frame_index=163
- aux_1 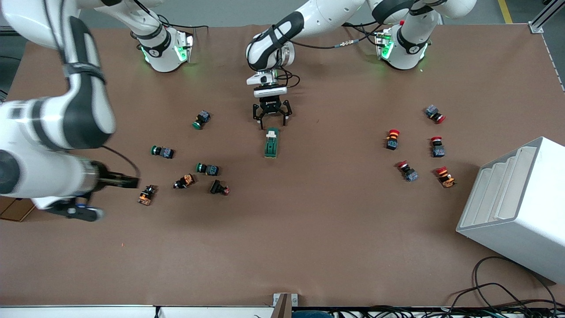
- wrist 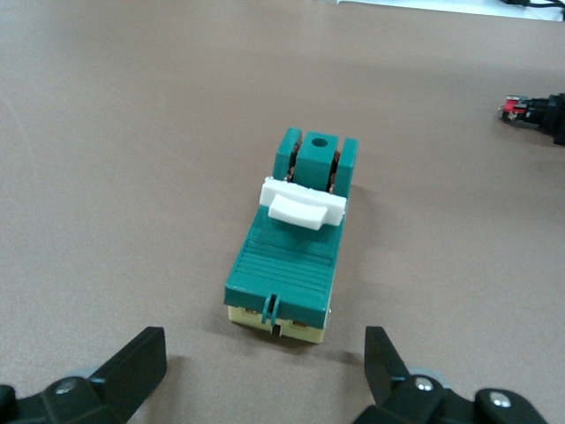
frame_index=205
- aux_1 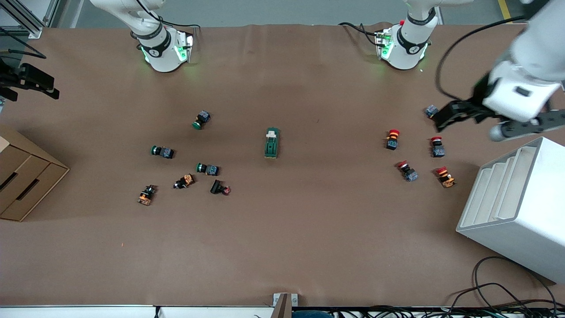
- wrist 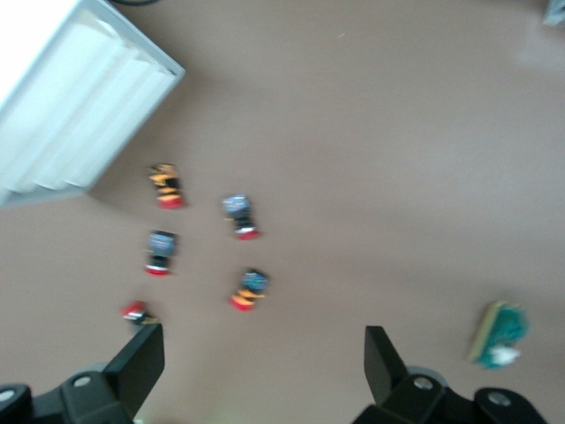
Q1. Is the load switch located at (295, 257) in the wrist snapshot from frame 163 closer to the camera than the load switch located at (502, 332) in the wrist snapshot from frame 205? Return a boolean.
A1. true

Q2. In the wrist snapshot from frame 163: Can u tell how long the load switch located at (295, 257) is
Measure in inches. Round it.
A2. 4in

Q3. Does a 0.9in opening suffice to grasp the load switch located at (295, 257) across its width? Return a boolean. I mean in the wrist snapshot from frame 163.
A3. false

